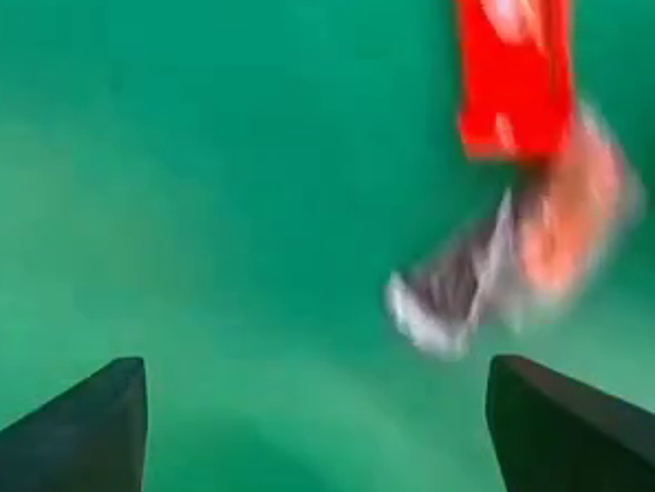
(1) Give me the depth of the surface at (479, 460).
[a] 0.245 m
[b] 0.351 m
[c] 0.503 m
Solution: a
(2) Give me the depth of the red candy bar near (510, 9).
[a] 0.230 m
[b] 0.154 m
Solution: a
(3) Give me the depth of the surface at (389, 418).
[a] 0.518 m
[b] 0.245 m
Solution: b
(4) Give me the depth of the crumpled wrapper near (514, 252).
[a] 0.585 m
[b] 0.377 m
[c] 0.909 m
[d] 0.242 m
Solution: d
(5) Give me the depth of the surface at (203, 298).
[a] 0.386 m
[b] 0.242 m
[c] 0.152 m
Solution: b
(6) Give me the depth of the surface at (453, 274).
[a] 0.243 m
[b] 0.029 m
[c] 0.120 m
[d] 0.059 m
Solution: a
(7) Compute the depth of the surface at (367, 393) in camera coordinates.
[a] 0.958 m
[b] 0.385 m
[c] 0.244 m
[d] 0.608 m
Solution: c
